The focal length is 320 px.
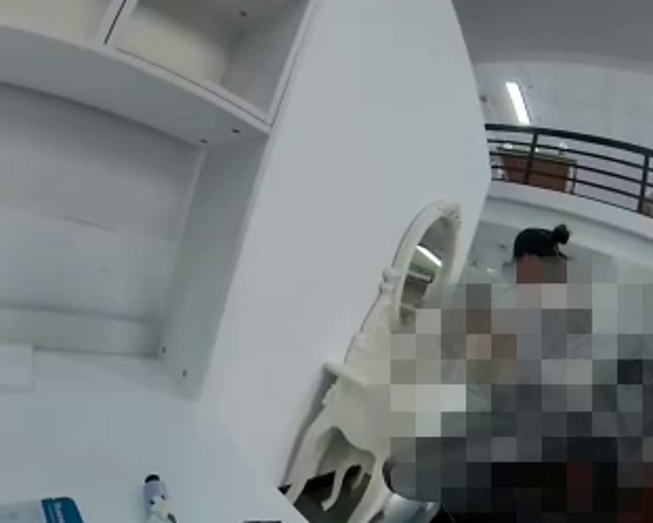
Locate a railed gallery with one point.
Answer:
(637, 177)

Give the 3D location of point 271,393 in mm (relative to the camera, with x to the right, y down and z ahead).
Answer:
(-183, 457, 1031)

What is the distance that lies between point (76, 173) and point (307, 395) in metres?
1.060

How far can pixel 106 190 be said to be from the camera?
572 millimetres

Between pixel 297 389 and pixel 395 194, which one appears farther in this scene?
pixel 395 194

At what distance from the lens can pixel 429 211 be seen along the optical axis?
150.7 cm

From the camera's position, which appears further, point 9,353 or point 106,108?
point 106,108

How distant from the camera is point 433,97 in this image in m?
1.394

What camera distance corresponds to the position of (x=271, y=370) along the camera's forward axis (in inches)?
39.77

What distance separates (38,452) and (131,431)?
0.463 ft

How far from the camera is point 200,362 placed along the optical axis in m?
0.559

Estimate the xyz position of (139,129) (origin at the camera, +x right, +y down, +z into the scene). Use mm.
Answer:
(-366, -299, 606)

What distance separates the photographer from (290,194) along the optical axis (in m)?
0.933

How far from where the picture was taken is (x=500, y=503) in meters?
0.145

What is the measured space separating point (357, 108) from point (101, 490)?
3.851ft

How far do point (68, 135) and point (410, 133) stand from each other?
115.8 cm

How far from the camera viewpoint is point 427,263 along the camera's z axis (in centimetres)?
177.7

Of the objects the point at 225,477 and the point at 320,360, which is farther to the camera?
the point at 320,360
